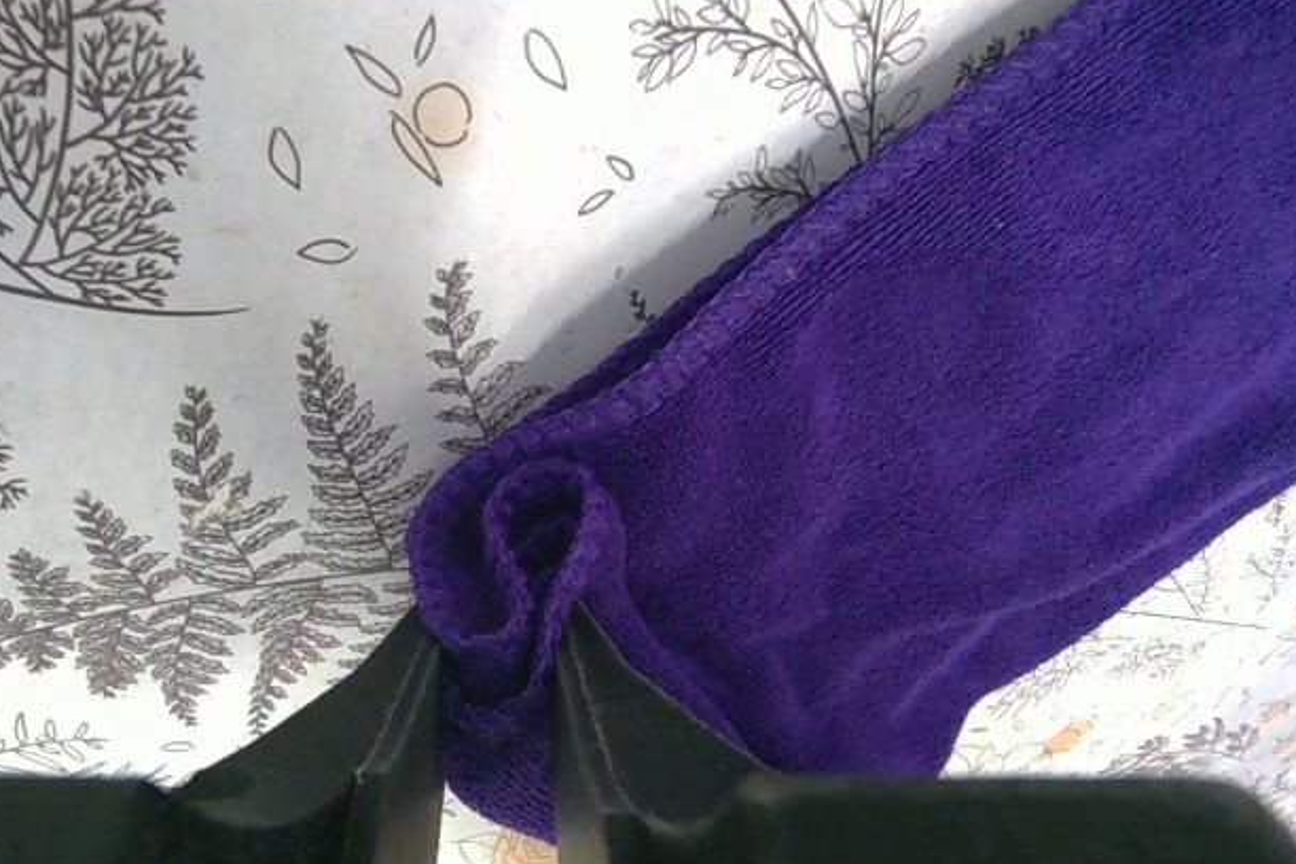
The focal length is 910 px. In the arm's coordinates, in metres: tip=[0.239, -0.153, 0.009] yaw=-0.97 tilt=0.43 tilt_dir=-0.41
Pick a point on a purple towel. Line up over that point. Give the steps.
Purple towel: pixel (1062, 335)
Going straight down, the gripper lands at: (498, 611)
Offset right in the picture ≈ 0.105 m
Offset up in the picture ≈ 0.032 m
Picture right, in the arm's axes = (cos(yaw), sin(yaw)) = (cos(-0.97), sin(-0.97)) = (0.565, -0.825)
Picture up, in the arm's axes = (-sin(yaw), cos(yaw)) = (0.825, 0.565)
Move = offset right * picture right + offset up * picture up = 0.105 * (0.565, -0.825) + 0.032 * (0.825, 0.565) = (0.086, -0.069) m
Target = tip + move = (0.239, -0.153) + (0.086, -0.069) = (0.325, -0.222) m
Distance to move = sqrt(0.086^2 + (-0.069)^2) = 0.110 m
Already lined up (within 0.02 m)? 0.110 >= 0.02, so no
